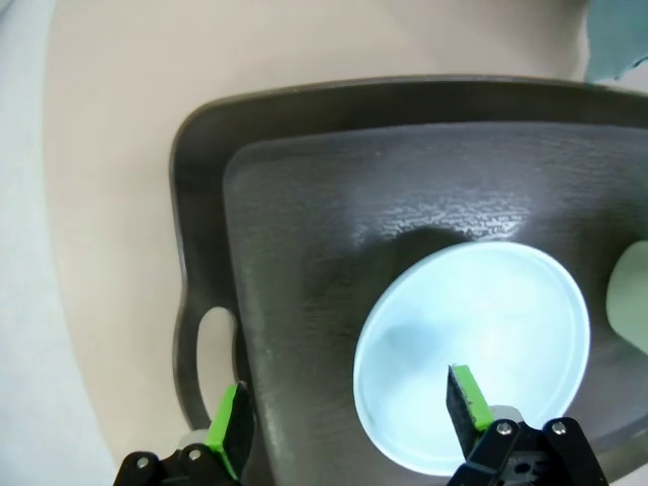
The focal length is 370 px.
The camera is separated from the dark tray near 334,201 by 18.7cm.
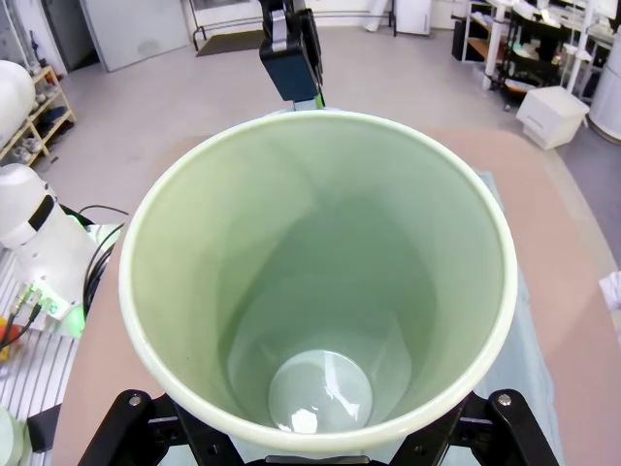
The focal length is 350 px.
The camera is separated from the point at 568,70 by 187.2cm.
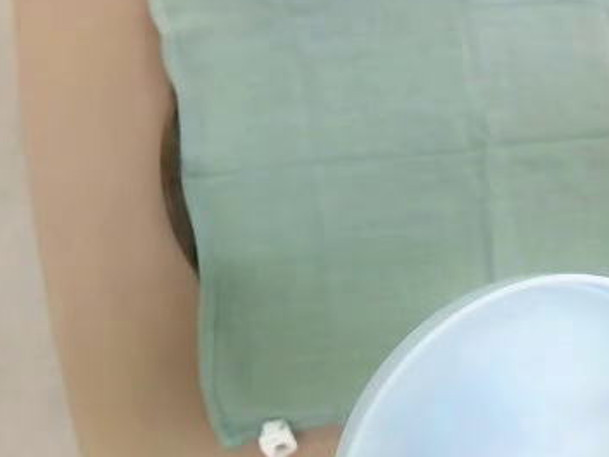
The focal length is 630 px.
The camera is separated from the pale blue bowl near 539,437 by 15.2cm.
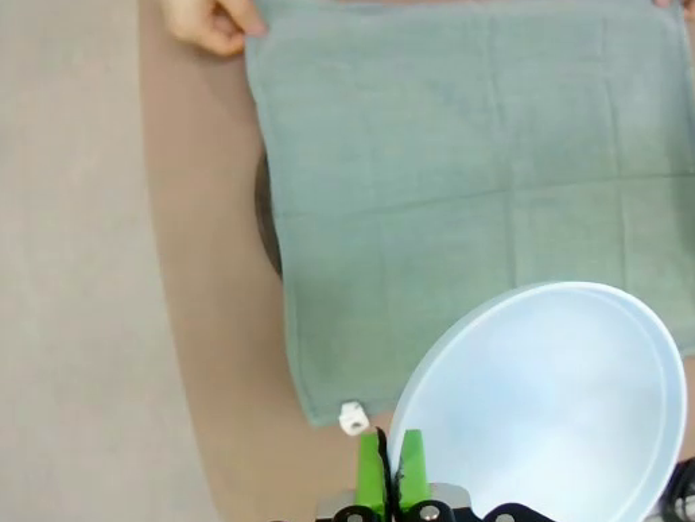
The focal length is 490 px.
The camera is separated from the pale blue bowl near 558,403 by 15.2cm.
